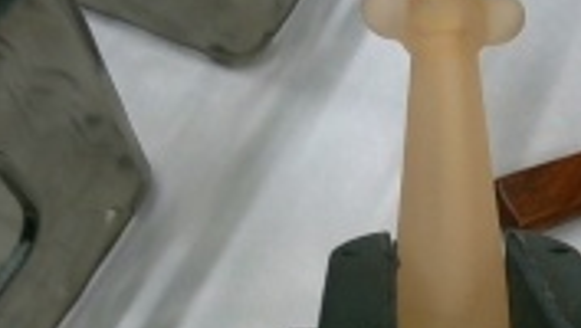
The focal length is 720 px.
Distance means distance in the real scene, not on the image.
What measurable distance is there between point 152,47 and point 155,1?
17 mm

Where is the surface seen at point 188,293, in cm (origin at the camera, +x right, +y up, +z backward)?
(-2.4, -3.1, -17.3)

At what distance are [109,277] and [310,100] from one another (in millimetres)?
70

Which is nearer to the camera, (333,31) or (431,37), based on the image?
(431,37)

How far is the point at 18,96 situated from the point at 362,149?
3.55 inches

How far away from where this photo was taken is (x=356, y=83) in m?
0.20

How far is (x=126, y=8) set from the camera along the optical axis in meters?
0.21

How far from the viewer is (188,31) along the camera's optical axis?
0.673 feet

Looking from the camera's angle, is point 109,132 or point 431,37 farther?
point 109,132

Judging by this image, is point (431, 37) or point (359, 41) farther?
point (359, 41)

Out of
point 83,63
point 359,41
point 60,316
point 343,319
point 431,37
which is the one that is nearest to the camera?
point 343,319

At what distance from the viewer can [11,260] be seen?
5.64 inches

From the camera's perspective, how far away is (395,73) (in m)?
0.20

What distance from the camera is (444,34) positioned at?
0.10 metres

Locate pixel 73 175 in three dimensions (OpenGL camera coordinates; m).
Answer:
(-0.043, -0.003, -0.151)

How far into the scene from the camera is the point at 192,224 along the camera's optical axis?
0.18 metres

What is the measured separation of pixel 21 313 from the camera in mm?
153

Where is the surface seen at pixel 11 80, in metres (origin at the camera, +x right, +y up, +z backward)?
(-0.045, 0.013, -0.125)

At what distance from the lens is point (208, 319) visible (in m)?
0.17

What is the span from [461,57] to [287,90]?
0.11 meters

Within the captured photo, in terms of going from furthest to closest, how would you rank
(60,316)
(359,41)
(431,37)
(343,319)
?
(359,41) → (60,316) → (431,37) → (343,319)

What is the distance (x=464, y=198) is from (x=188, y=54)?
138 millimetres
